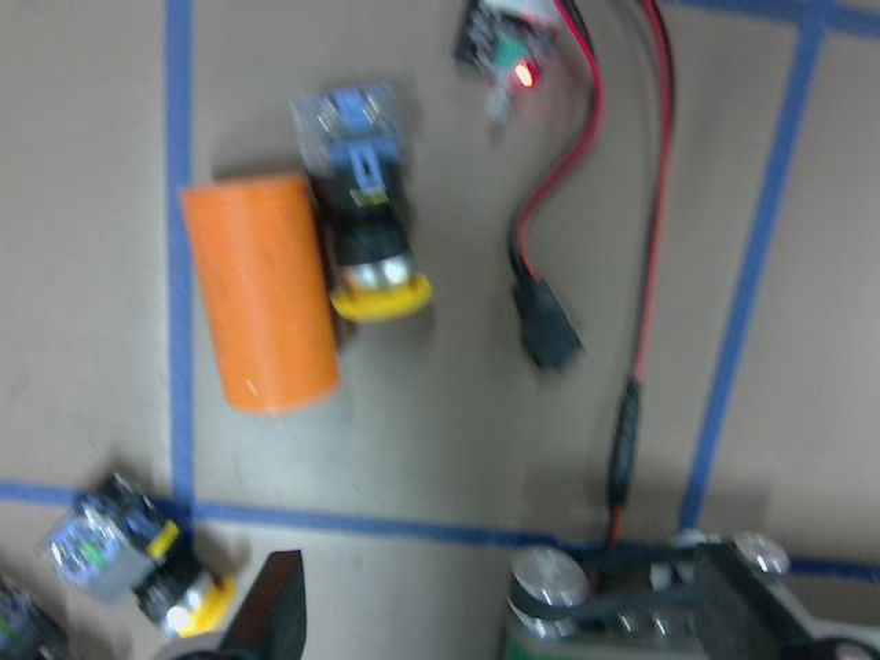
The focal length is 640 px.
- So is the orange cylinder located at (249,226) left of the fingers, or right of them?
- Left, I think.
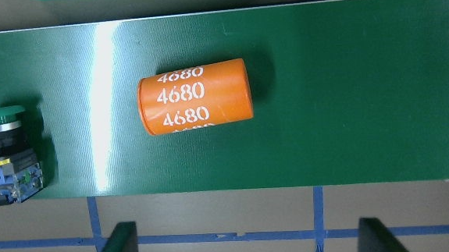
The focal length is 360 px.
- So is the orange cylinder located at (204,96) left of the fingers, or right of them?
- Left, I think.
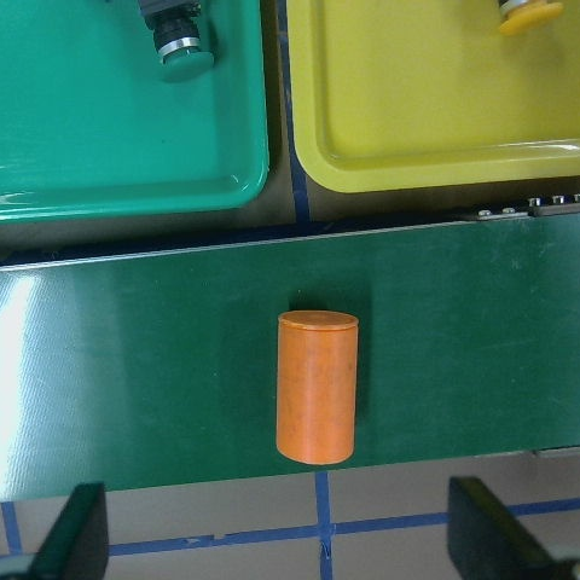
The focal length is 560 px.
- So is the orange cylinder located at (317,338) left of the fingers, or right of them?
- Right, I think.
